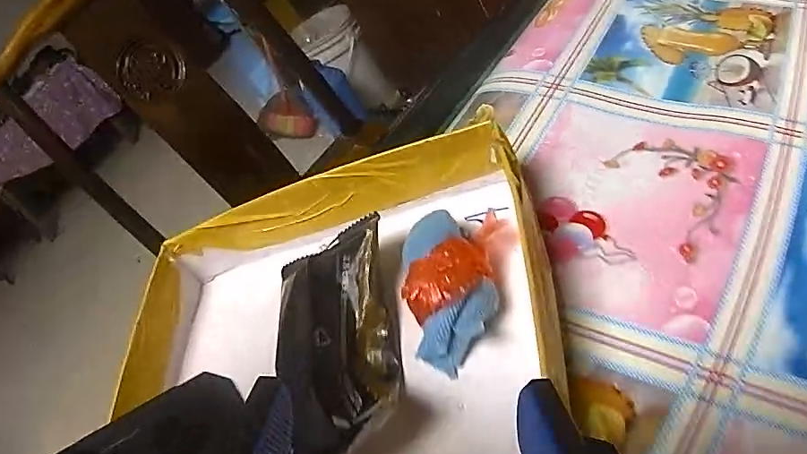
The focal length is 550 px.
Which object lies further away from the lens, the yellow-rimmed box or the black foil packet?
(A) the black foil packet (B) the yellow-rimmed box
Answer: (B)
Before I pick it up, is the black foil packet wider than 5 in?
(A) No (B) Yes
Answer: (A)
